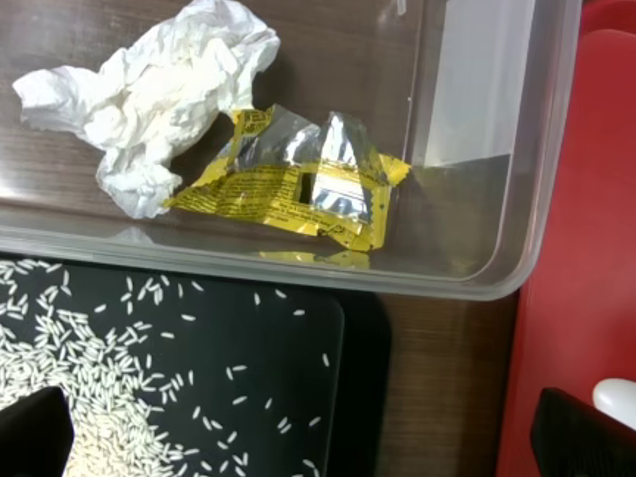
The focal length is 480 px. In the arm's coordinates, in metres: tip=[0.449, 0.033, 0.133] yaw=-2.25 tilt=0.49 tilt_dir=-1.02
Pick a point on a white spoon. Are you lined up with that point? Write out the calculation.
White spoon: at (626, 401)
Where the gripper would land: (252, 314)
Offset right in the image ≈ 0.213 m
Offset up in the image ≈ -0.053 m
Image right, in the arm's axes = (cos(yaw), sin(yaw)) = (cos(-2.25), sin(-2.25)) = (-0.628, -0.778)
Image up, in the arm's axes = (-sin(yaw), cos(yaw)) = (0.778, -0.628)
Move = offset right × image right + offset up × image up = 0.213 × (-0.628, -0.778) + (-0.053) × (0.778, -0.628) = (-0.175, -0.132) m
Target = tip + move = (0.449, 0.033) + (-0.175, -0.132) = (0.274, -0.099) m
Length of the move = √((-0.175)² + (-0.132)²) = 0.219 m
Lined up (within 0.02 m)? 0.219 ≥ 0.02, so no
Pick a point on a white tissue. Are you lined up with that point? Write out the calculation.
White tissue: at (139, 108)
Where the gripper would land: (252, 314)
Offset right in the image ≈ -0.049 m
Offset up in the image ≈ 0.088 m
Image right, in the arm's axes = (cos(yaw), sin(yaw)) = (cos(-2.25), sin(-2.25)) = (-0.628, -0.778)
Image up, in the arm's axes = (-sin(yaw), cos(yaw)) = (0.778, -0.628)
Move = offset right × image right + offset up × image up = -0.049 × (-0.628, -0.778) + 0.088 × (0.778, -0.628) = (0.099, -0.017) m
Target = tip + move = (0.449, 0.033) + (0.099, -0.017) = (0.548, 0.016) m
Length of the move = √(0.099² + (-0.017)²) = 0.100 m
Lined up (within 0.02 m)? 0.100 ≥ 0.02, so no
